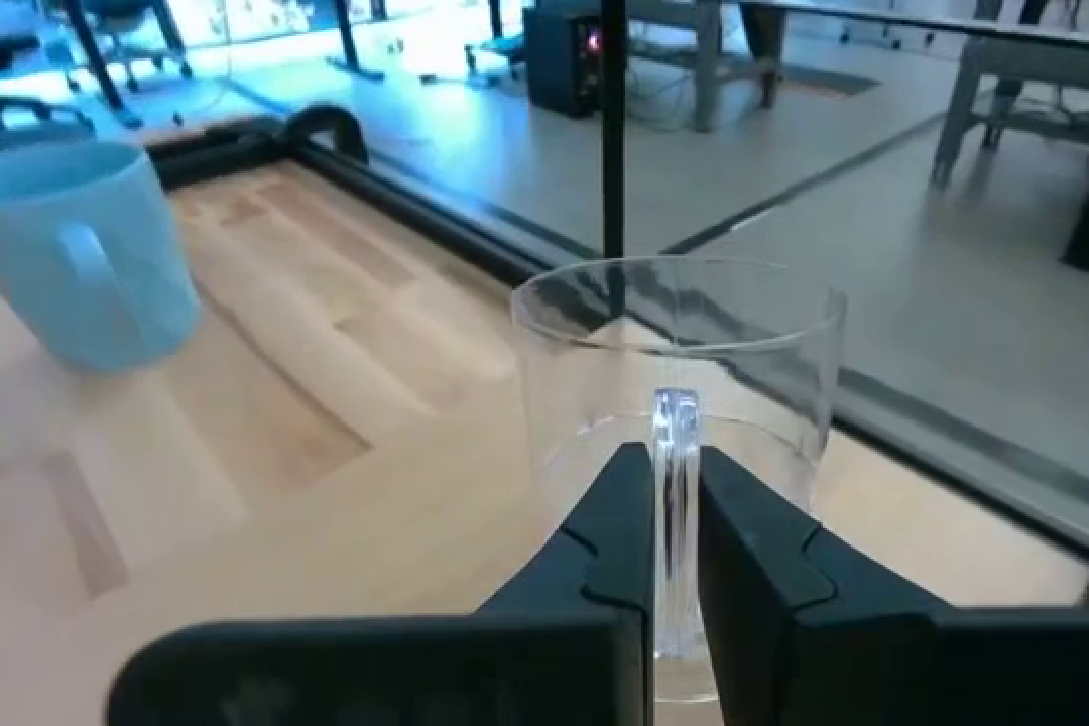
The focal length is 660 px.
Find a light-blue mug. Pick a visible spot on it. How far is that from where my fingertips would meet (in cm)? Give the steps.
Where the fingertips would meet: at (686, 472), depth: about 10.9 cm
Light-blue mug: at (81, 245), depth: about 29.3 cm
Forward = object depth - fingertip depth = 29.3 - 10.9 = 18.4 cm
Right of the fingertips: about -25.3 cm
Down from the fingertips: about -7.0 cm
Straight-line distance = sqrt(forward^2 + right^2 + down^2) = sqrt(18.4^2 + (-25.3)^2 + (-7.0)^2) = 32.1 cm
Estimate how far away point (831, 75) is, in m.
4.131
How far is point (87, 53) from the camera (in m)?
3.503
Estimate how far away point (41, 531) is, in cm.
26.4
